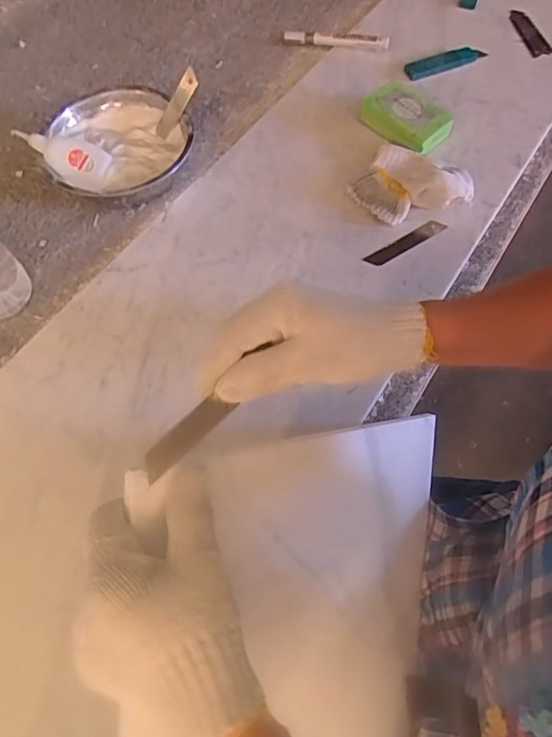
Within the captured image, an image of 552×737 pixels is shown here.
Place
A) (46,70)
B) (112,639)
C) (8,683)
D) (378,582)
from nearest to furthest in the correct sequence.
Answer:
1. (112,639)
2. (8,683)
3. (378,582)
4. (46,70)

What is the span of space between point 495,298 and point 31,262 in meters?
0.454

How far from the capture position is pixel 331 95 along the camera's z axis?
661mm

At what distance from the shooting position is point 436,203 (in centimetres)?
55.4

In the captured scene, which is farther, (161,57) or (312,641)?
(161,57)

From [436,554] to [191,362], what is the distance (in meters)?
0.292

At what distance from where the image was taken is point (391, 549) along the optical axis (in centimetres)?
48.3

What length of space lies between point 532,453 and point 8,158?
114.5cm

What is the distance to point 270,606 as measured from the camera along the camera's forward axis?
38.4 cm

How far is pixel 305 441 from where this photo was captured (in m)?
0.393

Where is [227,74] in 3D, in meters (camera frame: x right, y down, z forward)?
(-0.057, -0.381, 0.687)

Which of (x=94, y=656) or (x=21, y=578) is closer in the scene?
(x=94, y=656)

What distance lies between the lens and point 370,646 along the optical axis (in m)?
0.472

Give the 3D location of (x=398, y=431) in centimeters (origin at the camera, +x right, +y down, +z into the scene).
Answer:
(11.2, 5.6, 46.6)

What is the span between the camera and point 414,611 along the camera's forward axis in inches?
20.62

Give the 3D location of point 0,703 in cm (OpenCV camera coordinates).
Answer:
(-18.8, 23.3, 39.5)

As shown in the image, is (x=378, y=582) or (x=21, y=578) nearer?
(x=21, y=578)

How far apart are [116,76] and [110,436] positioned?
488 mm

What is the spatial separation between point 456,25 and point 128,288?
0.586 meters

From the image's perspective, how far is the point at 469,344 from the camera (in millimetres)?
350

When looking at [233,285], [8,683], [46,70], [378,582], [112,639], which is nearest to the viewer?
[112,639]

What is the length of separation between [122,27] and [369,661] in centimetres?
82.6

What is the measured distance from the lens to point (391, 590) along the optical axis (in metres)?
0.490
